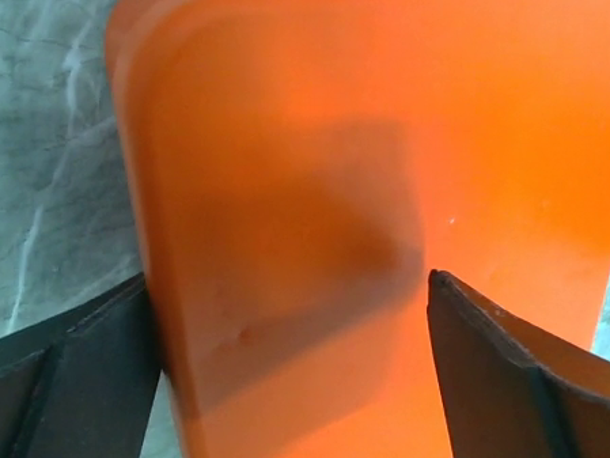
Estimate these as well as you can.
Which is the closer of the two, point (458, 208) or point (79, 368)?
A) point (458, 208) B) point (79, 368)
B
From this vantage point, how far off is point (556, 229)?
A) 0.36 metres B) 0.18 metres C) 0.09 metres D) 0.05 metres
B
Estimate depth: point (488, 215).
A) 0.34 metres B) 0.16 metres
B
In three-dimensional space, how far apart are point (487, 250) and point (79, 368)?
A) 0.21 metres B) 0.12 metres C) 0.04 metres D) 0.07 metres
B
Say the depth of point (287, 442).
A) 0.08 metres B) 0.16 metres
B
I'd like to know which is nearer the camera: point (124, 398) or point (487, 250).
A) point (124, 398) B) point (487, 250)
A
